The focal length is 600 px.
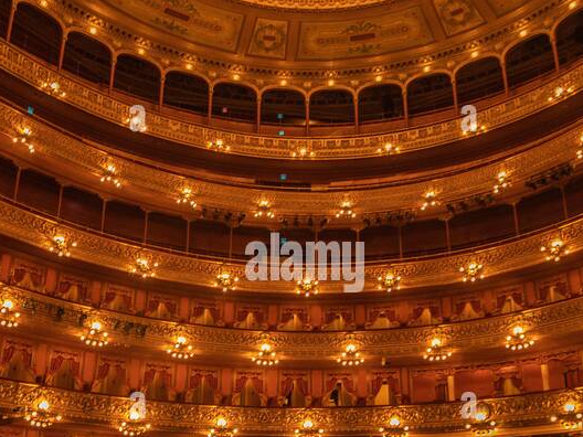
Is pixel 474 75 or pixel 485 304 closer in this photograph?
pixel 485 304

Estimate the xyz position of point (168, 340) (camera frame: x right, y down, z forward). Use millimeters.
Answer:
(-3872, 3952, 18664)

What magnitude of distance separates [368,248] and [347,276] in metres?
2.30

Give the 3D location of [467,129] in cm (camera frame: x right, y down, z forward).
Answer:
(622, -293, 2184)

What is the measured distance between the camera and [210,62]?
78.9 ft

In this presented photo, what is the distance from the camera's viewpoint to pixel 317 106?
25.2m

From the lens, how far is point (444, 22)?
23077 mm

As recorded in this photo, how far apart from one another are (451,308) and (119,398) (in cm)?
1140

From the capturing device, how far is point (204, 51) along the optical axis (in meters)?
23.9

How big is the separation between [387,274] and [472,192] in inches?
158

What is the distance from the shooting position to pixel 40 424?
16281 mm

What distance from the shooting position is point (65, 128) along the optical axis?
20.7 m

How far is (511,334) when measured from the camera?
17781 mm

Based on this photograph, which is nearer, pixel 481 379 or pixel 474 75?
pixel 481 379

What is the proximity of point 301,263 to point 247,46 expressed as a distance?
847cm

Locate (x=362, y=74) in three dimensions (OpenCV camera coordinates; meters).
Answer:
(2.79, -5.34, 24.54)

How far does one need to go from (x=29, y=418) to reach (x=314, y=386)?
9.05 meters

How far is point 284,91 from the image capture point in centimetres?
2516

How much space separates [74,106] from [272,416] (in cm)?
1183

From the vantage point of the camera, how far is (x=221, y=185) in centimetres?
2175
